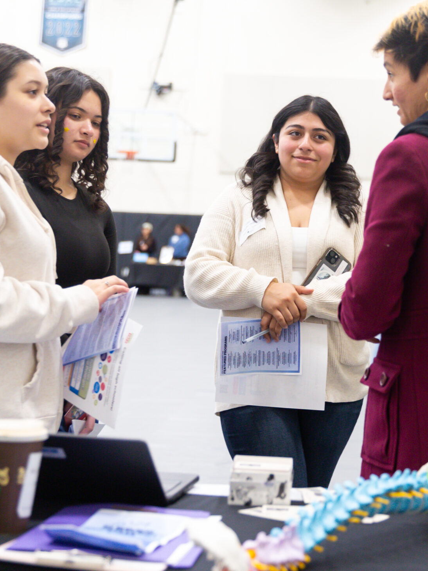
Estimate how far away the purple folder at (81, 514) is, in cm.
84.4
